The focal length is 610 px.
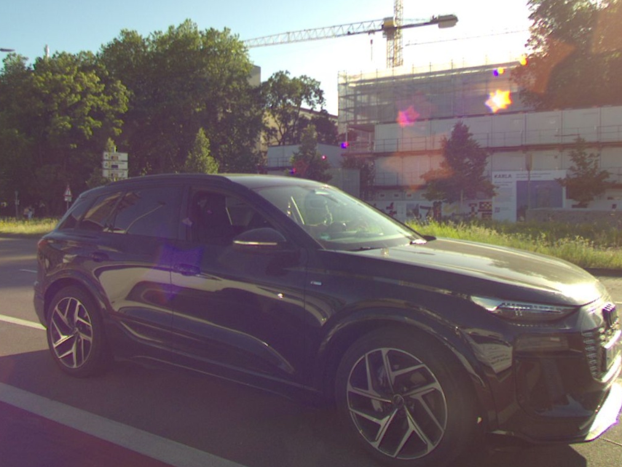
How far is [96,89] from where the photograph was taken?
62.2 meters

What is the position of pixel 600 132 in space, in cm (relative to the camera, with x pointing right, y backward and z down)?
(2015, -4625, -705)

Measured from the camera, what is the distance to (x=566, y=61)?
55.7 m

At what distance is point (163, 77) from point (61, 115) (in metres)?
19.8

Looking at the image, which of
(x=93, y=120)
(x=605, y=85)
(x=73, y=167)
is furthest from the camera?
(x=93, y=120)

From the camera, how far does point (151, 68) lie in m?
76.4

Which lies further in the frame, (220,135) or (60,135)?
(220,135)

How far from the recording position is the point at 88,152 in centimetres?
6121

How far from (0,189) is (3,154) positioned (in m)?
3.63

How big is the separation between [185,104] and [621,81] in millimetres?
44778

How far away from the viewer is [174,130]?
75070mm

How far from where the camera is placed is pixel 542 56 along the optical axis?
61.9 metres

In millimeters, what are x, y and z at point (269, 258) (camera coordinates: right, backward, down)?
(-273, -3866, 147)

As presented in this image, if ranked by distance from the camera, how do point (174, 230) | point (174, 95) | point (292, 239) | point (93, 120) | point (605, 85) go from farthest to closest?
1. point (174, 95)
2. point (93, 120)
3. point (605, 85)
4. point (174, 230)
5. point (292, 239)

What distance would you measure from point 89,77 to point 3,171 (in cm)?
1326

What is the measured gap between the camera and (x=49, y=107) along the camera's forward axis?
5733 cm

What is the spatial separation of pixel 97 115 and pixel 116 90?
11.7 feet

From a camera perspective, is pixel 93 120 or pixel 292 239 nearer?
pixel 292 239

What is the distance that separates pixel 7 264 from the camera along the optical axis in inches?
539

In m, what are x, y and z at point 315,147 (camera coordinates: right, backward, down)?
(0.14, -35.87, -4.86)

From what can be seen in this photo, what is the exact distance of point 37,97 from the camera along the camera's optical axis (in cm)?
6191

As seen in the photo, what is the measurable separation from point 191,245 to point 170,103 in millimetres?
71483
